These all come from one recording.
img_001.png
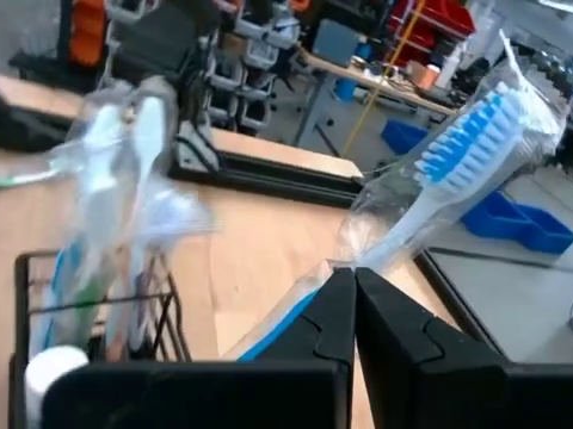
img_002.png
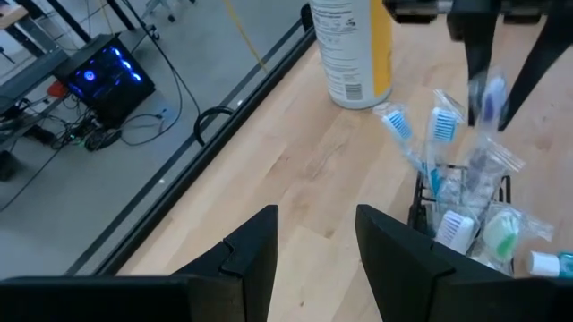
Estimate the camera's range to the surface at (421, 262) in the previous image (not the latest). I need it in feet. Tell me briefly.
The surface at (421, 262) in the previous image (not the latest) sits about 1.8 ft away.

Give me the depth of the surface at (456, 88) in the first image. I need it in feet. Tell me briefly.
About 8.6 ft from the camera.

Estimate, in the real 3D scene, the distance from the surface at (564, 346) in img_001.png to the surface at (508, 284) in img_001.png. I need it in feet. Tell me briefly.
Roughly 1.5 ft.

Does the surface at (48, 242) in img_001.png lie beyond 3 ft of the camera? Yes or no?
no

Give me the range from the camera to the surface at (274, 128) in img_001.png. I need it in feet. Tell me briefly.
Depth: 9.4 ft.

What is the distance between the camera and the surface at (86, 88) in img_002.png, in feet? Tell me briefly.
Roughly 6.4 ft from the viewpoint.

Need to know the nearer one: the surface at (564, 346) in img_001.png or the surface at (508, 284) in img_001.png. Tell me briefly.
Closer: the surface at (564, 346) in img_001.png

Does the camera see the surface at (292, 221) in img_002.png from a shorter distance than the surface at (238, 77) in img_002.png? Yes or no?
yes

